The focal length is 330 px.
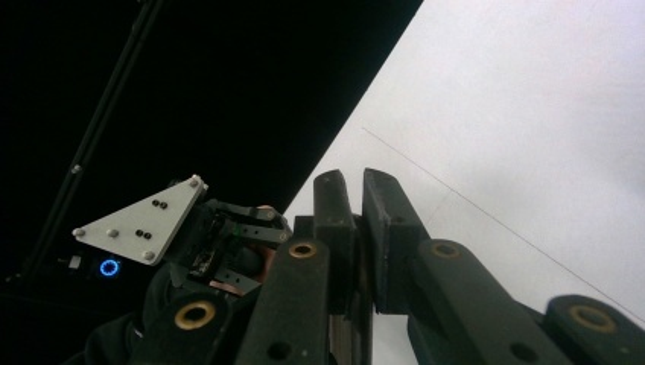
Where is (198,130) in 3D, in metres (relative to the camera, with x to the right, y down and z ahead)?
(-0.401, -0.169, 1.075)

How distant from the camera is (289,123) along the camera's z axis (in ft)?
3.88

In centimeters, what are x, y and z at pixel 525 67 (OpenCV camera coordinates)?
(17.8, -10.0, 28.7)

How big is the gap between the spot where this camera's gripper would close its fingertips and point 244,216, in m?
0.16

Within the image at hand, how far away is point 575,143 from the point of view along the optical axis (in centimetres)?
22.9

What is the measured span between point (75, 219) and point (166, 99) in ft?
1.54

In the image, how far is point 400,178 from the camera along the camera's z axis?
361 mm

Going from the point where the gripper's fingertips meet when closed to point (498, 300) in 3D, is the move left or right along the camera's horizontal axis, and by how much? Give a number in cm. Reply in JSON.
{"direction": "right", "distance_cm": 2.2}

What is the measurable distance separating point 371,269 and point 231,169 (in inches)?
44.69

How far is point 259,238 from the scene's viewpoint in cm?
24.2

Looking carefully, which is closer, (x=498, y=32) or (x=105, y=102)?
(x=498, y=32)

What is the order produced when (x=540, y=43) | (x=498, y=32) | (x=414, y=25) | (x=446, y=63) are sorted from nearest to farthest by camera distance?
(x=540, y=43) → (x=498, y=32) → (x=446, y=63) → (x=414, y=25)

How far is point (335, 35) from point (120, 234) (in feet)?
3.49

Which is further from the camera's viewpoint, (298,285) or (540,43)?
(540,43)

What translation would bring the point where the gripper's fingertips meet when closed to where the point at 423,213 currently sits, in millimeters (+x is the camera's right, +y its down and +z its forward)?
(89, 24, 204)

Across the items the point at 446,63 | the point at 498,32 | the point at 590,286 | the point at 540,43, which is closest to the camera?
the point at 590,286

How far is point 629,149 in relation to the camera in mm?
203

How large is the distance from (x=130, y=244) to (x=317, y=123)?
1040 millimetres

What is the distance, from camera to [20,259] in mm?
1005

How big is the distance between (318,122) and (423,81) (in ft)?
2.75

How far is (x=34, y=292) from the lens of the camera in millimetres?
1006

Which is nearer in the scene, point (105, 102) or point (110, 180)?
point (105, 102)

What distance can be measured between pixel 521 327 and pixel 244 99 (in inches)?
44.13

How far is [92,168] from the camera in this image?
0.98 m

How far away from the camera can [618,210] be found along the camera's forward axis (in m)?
0.20

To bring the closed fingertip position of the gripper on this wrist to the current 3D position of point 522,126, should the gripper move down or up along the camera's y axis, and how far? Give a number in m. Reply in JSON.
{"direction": "up", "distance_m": 0.051}

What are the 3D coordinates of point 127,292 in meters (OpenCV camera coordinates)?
(-0.663, 0.377, 1.119)
